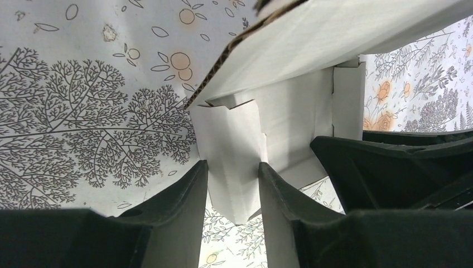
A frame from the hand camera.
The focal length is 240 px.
how far do the fingers have to go forward to get to the paper box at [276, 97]
(in millimeters) Reply in plain English.
Counting only the direction the gripper points, the paper box is ahead of the jaw tips by 48mm.
side-to-side offset of the paper box from fingertips
(in millimeters) Reply in plain English.
The lateral offset of the paper box from the gripper fingertips is 30mm right.
